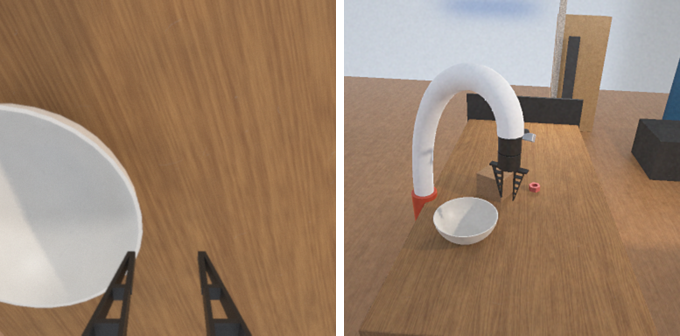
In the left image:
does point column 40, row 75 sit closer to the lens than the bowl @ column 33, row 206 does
Yes

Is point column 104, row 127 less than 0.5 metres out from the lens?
Yes

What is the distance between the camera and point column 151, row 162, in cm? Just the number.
30.6

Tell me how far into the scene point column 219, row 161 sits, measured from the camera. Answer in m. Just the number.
0.304

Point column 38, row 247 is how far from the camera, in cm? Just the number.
32.8

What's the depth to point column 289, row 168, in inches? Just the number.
12.1

